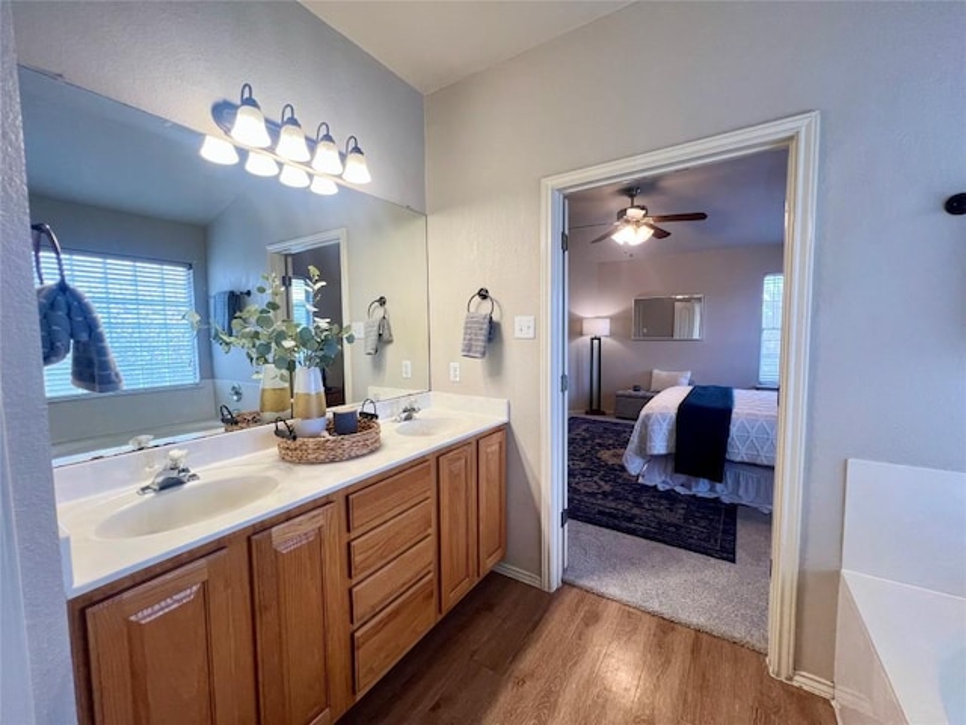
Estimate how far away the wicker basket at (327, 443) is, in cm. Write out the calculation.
Edges: (278, 455), (381, 436)
Physical span ≈ 36.5 cm
Span in the image = √((381 − 278)² + (455 − 436)²) = 105 px
Focal length ≈ 410 px
Depth = focal length × physical span / span in the image = 410 × 36.5 / 105 = 142.5 cm
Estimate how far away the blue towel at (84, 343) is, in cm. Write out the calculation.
Edges: (58, 280), (101, 393)
Physical span ≈ 33.8 cm
Span in the image = √((101 − 58)² + (393 − 280)²) = 121 px
Depth = focal length × physical span / span in the image = 410 × 33.8 / 121 = 114.5 cm
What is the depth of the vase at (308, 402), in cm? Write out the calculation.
Edges: (309, 367), (308, 437)
Physical span ≈ 26.7 cm
Span in the image = √((309 − 308)² + (437 − 367)²) = 70 px
Depth = focal length × physical span / span in the image = 410 × 26.7 / 70 = 156.4 cm
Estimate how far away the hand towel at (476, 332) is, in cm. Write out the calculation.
Edges: (480, 313), (472, 358)
Physical span ≈ 23.3 cm
Span in the image = √((480 − 472)² + (358 − 313)²) = 46 px
Depth = focal length × physical span / span in the image = 410 × 23.3 / 46 = 207.7 cm
